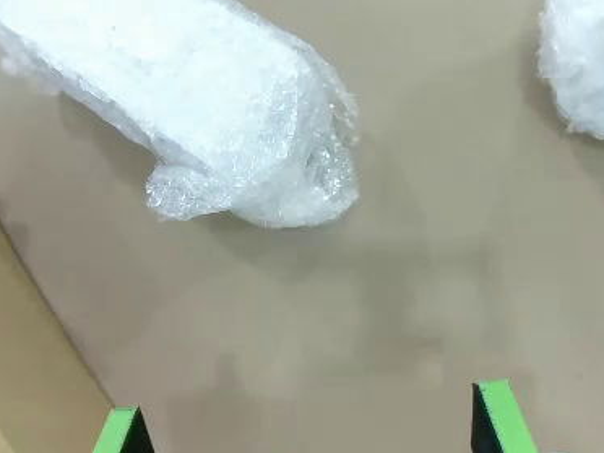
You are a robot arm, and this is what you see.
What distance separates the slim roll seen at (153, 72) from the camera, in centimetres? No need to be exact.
Roughly 19 centimetres
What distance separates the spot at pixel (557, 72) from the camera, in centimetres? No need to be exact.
Roughly 20 centimetres
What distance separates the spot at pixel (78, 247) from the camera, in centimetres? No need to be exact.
Roughly 27 centimetres
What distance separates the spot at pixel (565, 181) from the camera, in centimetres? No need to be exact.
Roughly 24 centimetres
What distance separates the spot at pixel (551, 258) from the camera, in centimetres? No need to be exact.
Roughly 23 centimetres
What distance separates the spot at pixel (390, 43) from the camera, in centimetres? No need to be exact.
Roughly 26 centimetres
